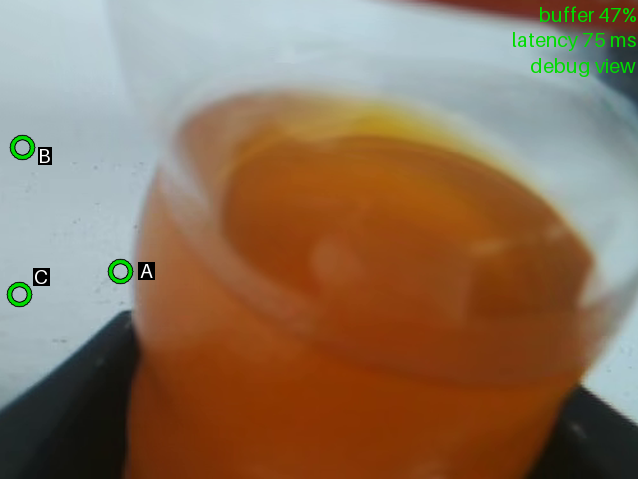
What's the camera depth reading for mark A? 16.9 cm.
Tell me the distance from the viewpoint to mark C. 15.6 cm.
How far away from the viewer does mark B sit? 20.2 cm.
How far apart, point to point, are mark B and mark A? 6.8 cm.
